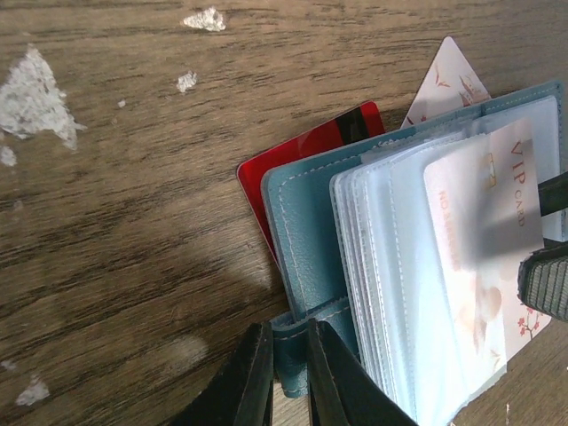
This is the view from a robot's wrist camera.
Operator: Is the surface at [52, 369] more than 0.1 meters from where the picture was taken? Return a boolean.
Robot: False
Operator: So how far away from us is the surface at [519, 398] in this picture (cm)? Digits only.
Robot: 18
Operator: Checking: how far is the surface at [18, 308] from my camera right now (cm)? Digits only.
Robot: 7
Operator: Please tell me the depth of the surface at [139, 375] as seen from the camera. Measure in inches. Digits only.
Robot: 3
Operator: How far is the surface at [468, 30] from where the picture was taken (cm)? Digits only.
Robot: 13
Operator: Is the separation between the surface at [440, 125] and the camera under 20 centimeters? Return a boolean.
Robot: True
